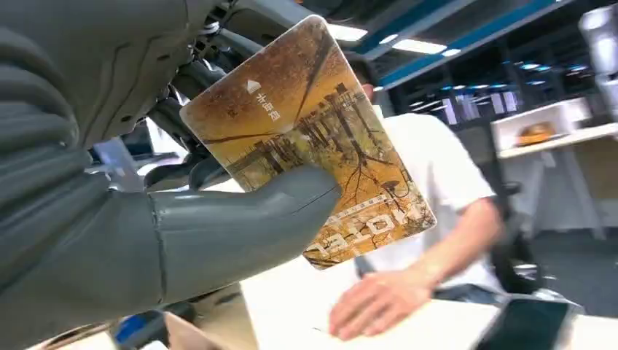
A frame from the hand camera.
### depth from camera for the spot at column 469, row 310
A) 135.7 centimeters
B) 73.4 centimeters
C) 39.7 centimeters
C

